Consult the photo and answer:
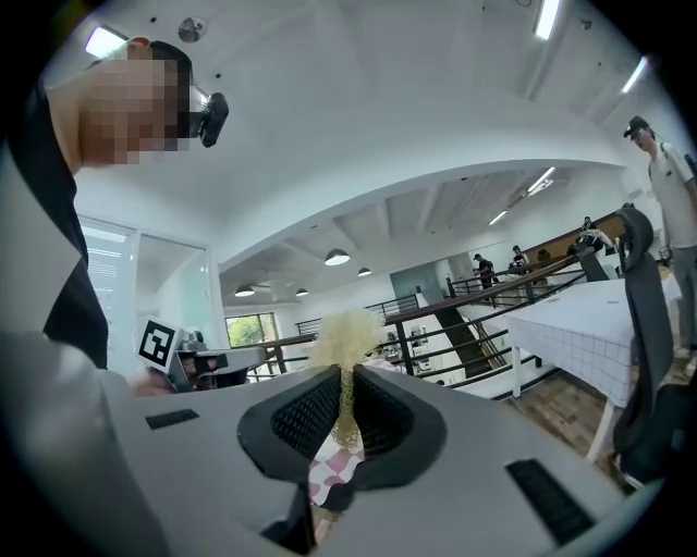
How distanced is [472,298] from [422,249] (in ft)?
17.079

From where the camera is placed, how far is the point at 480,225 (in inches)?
195.42

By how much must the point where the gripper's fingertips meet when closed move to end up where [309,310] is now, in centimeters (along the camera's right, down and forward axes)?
(-170.4, 119.0, 700.0)

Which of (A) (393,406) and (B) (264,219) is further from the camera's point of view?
(B) (264,219)

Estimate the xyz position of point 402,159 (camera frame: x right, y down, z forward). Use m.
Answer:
(0.553, -1.266, 1.398)

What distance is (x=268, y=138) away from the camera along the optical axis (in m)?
1.561

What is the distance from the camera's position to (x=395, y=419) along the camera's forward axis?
6.2 cm

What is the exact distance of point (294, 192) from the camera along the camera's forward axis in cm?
173.2

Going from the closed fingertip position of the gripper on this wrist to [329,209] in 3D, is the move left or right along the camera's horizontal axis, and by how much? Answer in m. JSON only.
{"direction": "left", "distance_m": 0.185}

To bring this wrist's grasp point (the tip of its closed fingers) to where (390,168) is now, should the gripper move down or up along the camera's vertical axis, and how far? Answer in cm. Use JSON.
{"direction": "up", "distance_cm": 120.8}

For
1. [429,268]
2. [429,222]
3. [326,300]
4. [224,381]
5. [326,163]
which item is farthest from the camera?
[326,300]

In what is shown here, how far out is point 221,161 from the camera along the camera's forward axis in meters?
1.568

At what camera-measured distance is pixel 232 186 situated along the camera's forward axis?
6.668ft

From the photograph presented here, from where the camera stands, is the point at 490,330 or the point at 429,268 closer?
the point at 490,330

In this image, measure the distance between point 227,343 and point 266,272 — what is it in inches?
166.14

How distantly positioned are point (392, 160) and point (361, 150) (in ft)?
1.342

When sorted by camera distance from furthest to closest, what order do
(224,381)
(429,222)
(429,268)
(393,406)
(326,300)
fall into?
(326,300) → (429,268) → (429,222) → (224,381) → (393,406)

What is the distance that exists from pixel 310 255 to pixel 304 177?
13.570 feet

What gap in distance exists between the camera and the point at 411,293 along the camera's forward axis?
6235 mm

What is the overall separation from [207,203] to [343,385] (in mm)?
2970

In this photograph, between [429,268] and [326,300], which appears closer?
[429,268]

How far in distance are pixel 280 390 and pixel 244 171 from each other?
2.942 m

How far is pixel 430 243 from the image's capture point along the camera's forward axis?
229.64 inches

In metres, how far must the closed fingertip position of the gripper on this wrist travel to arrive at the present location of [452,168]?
1.910

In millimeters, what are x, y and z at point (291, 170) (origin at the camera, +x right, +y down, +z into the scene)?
(-735, -1454, 1805)

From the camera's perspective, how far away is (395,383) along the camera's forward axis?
0.249 feet

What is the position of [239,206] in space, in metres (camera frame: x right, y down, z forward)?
(-1.631, -1.146, 2.047)
